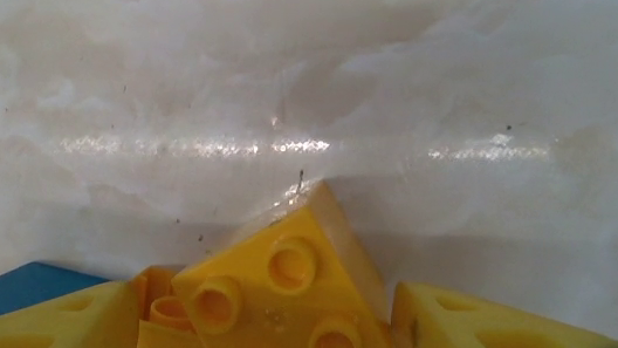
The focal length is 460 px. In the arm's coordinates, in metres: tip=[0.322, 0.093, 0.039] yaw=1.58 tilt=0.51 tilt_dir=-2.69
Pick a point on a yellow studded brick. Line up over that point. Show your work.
Yellow studded brick: pixel (286, 307)
Going straight down, the gripper lands at: (265, 304)
Gap right in the image: about 0.004 m
Gap up in the image: about 0.001 m
Image right, in the arm's axes = (cos(yaw), sin(yaw)) = (cos(1.58), sin(1.58)) = (-0.009, 1.000)
Image up, in the arm's axes = (-sin(yaw), cos(yaw)) = (-1.000, -0.009)
Move = gap right * image right + gap up * image up = 0.004 * (-0.009, 1.000) + 0.001 * (-1.000, -0.009) = (-0.001, 0.004) m
Target = tip + move = (0.322, 0.093) + (-0.001, 0.004) = (0.321, 0.097) m
Length of the move = sqrt((-0.001)^2 + 0.004^2) = 0.004 m
Lined up to begin with (within 0.02 m)? 0.004 < 0.02, so yes
